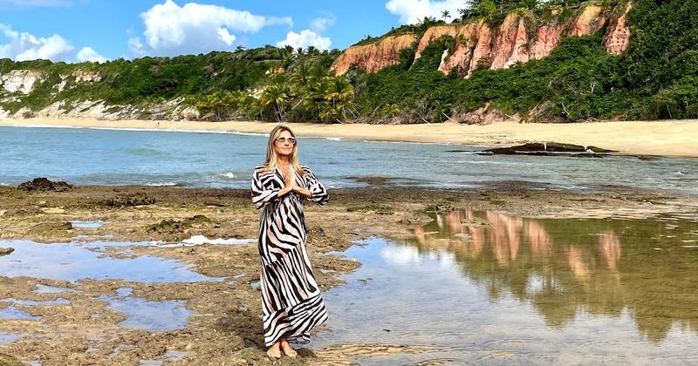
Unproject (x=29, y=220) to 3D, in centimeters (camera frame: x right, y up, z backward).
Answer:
(-528, -63, -1086)

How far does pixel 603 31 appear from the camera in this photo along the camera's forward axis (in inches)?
2331

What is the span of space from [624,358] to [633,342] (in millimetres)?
404

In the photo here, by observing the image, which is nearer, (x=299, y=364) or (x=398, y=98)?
(x=299, y=364)

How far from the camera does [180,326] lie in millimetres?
5488

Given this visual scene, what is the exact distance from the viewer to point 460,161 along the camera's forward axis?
27.7 m

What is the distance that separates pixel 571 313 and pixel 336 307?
6.83 feet

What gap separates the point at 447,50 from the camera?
72250 mm

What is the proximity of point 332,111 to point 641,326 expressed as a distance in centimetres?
6732

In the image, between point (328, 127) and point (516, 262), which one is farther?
point (328, 127)

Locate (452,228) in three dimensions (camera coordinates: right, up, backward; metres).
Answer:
(1.64, -0.73, -10.41)

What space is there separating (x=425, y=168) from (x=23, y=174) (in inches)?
572

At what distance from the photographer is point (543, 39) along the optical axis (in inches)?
2472

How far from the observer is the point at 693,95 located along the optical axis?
39.9m

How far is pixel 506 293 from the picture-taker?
643 cm

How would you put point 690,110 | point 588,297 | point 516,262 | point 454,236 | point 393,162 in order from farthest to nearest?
point 690,110
point 393,162
point 454,236
point 516,262
point 588,297

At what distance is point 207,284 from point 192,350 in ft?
6.49

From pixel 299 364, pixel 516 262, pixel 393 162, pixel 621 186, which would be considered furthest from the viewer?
pixel 393 162

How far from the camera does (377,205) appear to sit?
1338 cm

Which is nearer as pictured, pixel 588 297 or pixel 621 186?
pixel 588 297

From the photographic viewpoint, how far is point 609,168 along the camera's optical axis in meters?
23.3

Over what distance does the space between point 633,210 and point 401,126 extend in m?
45.8

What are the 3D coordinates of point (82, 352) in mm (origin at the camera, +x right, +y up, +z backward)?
(-1933, -1230, -4770)
